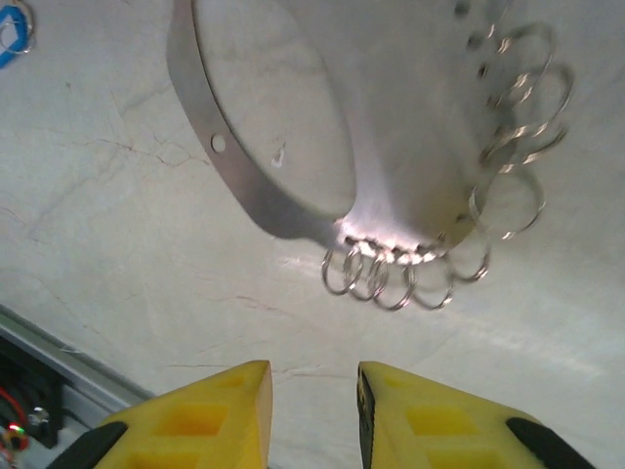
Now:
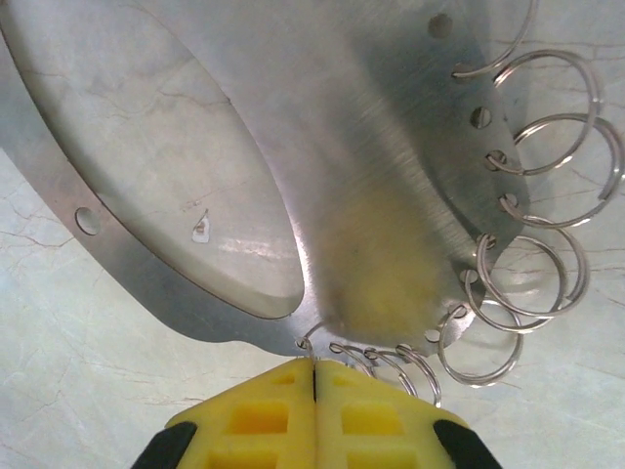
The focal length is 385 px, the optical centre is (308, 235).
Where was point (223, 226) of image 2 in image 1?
[292, 156]
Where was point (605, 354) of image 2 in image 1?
[556, 277]
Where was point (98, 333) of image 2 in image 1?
[186, 236]
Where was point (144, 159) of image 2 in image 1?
[249, 105]
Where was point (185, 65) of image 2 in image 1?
[289, 44]
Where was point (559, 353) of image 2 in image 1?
[521, 274]
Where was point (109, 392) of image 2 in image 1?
[183, 287]
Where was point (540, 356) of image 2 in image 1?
[507, 276]
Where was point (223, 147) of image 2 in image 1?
[303, 99]
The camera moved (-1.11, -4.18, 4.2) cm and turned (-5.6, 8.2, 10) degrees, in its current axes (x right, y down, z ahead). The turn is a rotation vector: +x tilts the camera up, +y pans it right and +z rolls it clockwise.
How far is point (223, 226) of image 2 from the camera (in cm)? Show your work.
Match in image 1: (292, 156)
Lens distortion: small
Corrected for the turn = (292, 156) rotated by (5.6, -8.2, -10) degrees = (218, 123)
Shift in y = 123 - 226 = -103 px
Pixels from centre = 123 - 235 = -112 px
Depth = (focal length × move down - pixels from centre × move ahead) / shift = (385 × (-4.18) - (-112) × 4.2) / (-103) = (-1609.3 - (-470.4)) / (-103) = -1138.9 / (-103) = 11.1 cm
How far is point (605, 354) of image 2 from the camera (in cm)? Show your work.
Match in image 1: (556, 277)
Lens distortion: small
Corrected for the turn = (556, 277) rotated by (5.6, -8.2, -10) degrees = (484, 202)
Shift in y = 202 - 354 = -152 px
Pixels from centre = 202 - 235 = -33 px
Depth = (focal length × move down - pixels from centre × move ahead) / shift = (385 × (-4.18) - (-33) × 4.2) / (-152) = (-1609.3 - (-138.6)) / (-152) = -1470.7 / (-152) = 9.7 cm
